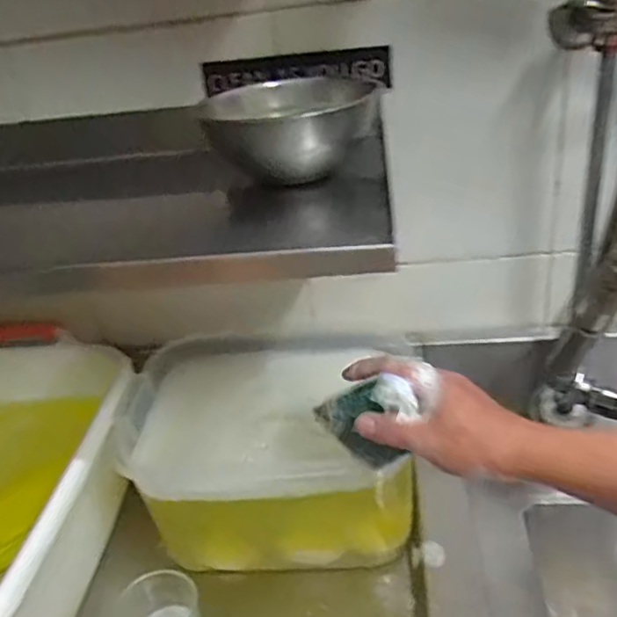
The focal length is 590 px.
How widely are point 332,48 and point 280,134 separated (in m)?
0.21

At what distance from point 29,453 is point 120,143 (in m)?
0.40

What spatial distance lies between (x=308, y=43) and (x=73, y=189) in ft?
1.09

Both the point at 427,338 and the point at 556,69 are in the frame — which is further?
the point at 427,338

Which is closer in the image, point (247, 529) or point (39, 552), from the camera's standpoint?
point (39, 552)

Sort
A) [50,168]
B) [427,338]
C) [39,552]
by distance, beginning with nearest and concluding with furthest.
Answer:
[39,552]
[50,168]
[427,338]

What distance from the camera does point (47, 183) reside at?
72.4 centimetres

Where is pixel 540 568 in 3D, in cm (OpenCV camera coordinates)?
(35.8, 40.1, 91.6)

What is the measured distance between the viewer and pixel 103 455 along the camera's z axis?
2.075 ft

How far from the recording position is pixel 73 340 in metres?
0.80

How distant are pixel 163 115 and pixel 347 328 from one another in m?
0.35

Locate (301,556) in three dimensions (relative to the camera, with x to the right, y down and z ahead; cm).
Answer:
(-0.8, 28.0, 66.8)

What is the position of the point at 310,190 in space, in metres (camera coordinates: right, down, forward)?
(0.002, -0.110, 0.552)

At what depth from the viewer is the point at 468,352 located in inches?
29.90

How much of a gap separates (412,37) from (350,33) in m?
0.07

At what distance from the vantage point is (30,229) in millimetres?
649

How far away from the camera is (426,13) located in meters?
0.59

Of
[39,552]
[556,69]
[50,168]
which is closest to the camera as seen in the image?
[39,552]

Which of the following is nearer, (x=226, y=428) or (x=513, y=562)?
(x=226, y=428)

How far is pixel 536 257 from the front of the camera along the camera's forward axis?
72.8cm

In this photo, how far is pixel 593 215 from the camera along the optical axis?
0.68 m

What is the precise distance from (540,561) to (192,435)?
1.967ft

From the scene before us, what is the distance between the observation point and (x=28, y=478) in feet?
2.41
